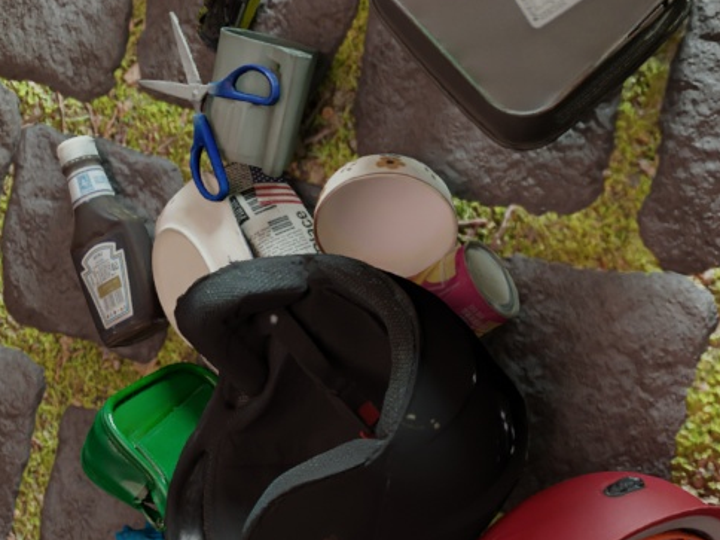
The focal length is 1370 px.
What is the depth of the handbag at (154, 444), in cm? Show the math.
Edge pixels: (204, 366), (147, 520)
Physical size ≈ 14.0 cm
Size in the image = √((204 − 147)² + (520 − 366)²) = 164 px
Depth = focal length × physical size ÷ size in the image = 1370 × 14.0 ÷ 164 = 117.0 cm
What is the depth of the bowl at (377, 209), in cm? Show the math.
Edge pixels: (314, 218), (457, 218)
Physical size ≈ 11.4 cm
Size in the image = 457 − 314 = 143 px
Depth = focal length × physical size ÷ size in the image = 1370 × 11.4 ÷ 143 = 109.2 cm
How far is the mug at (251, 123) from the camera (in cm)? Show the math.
Edge pixels: (273, 35), (235, 163)
Physical size ≈ 11.0 cm
Size in the image = √((273 − 235)² + (163 − 35)²) = 134 px
Depth = focal length × physical size ÷ size in the image = 1370 × 11.0 ÷ 134 = 112.5 cm
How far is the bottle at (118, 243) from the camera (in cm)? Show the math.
Edge pixels: (86, 135), (122, 349)
Physical size ≈ 20.0 cm
Size in the image = √((122 − 86)² + (349 − 135)²) = 217 px
Depth = focal length × physical size ÷ size in the image = 1370 × 20.0 ÷ 217 = 126.3 cm
